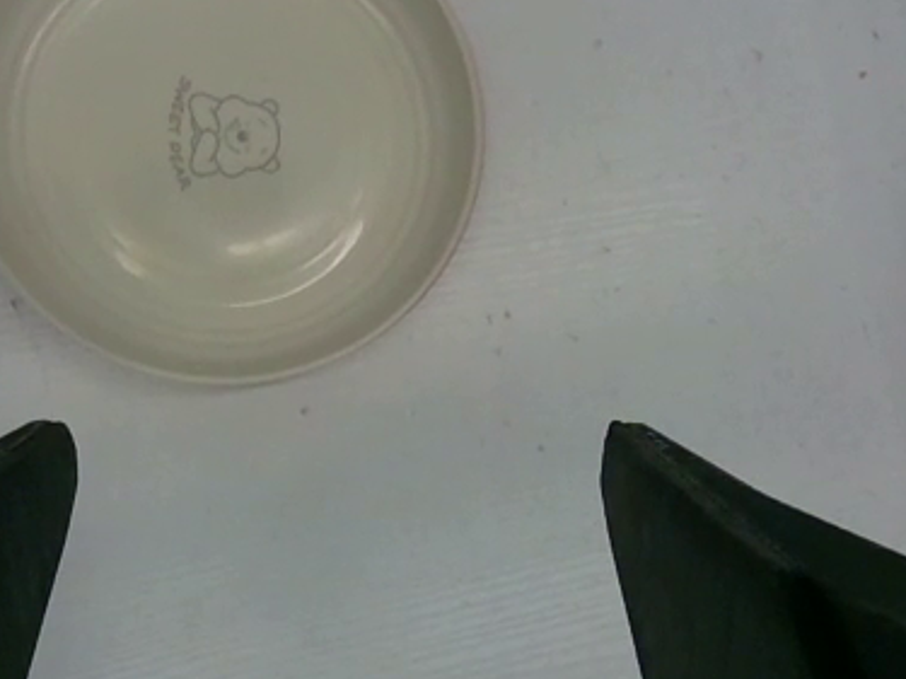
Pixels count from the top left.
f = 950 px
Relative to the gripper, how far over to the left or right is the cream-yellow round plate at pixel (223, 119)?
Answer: left by 54 mm
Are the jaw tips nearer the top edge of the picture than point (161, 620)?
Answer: yes
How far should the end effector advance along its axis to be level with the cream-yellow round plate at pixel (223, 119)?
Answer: 228 mm
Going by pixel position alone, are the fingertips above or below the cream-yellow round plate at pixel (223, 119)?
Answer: below
